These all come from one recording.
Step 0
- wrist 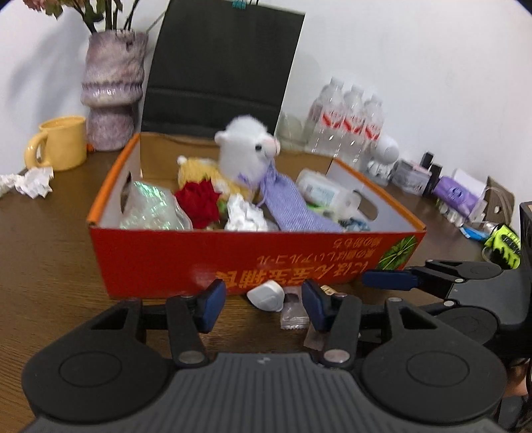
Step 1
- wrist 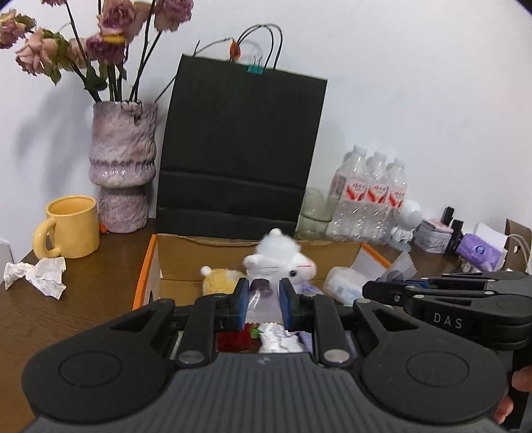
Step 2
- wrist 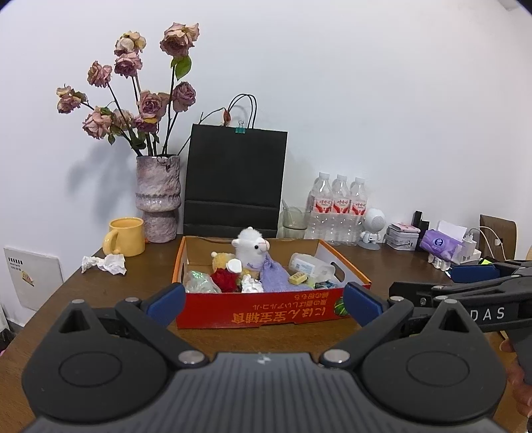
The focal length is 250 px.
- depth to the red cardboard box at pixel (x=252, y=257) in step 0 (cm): 18
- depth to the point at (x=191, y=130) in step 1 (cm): 37
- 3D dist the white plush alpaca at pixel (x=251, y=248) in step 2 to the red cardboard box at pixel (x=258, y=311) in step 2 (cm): 12
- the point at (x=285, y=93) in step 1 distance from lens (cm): 37
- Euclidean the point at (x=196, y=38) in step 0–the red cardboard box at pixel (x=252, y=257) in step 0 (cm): 40
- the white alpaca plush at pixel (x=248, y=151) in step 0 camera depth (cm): 25
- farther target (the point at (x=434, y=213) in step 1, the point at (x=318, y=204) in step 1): point at (x=434, y=213) in step 1
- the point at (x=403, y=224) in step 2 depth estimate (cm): 83
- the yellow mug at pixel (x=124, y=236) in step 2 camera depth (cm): 53
